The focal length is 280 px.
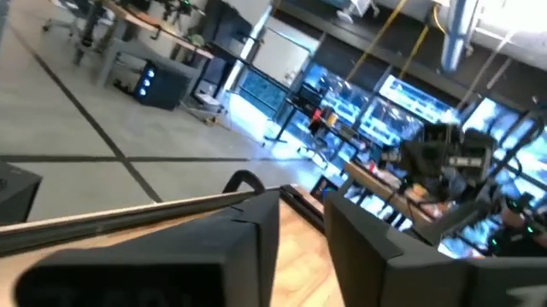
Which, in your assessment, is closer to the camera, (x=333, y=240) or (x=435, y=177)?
(x=333, y=240)

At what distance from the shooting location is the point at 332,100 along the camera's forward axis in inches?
185.51

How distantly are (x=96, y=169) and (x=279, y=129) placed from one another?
3.480 m

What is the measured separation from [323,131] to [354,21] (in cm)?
189.3

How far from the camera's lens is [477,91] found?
4.031 m

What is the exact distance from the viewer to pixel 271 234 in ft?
0.261

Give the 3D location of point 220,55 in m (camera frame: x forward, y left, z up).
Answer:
(4.164, 0.834, 1.530)

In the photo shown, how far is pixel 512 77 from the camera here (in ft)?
12.717

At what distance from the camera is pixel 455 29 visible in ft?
11.355

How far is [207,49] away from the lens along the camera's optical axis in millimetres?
3731

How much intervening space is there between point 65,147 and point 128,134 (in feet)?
2.129

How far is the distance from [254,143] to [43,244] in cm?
393.7

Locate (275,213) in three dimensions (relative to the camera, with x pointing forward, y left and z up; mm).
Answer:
(89, 0, -18)

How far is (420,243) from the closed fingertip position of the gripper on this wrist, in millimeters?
50

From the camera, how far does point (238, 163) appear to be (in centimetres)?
327.8

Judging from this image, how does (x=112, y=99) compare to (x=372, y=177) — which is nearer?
(x=372, y=177)

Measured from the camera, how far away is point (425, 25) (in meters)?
4.189

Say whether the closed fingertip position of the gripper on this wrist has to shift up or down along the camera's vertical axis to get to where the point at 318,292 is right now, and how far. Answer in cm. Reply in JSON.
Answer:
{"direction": "down", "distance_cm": 23.7}

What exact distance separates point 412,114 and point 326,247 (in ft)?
13.911

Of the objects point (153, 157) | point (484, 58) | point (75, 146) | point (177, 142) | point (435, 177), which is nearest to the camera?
point (435, 177)

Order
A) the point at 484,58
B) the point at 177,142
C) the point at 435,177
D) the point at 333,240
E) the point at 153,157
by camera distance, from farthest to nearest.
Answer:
the point at 484,58
the point at 177,142
the point at 153,157
the point at 435,177
the point at 333,240

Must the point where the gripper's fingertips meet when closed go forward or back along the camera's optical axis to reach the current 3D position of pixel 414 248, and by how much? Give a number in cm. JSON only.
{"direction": "back", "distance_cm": 4.7}

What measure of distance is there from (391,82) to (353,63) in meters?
0.700

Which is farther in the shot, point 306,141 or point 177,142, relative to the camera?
point 306,141

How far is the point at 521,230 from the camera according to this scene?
167.6 cm

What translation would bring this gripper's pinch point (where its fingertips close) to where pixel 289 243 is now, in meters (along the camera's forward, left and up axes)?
(0.508, -0.019, -0.176)

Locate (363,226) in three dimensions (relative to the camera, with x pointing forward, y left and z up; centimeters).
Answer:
(7.4, -2.3, -1.9)
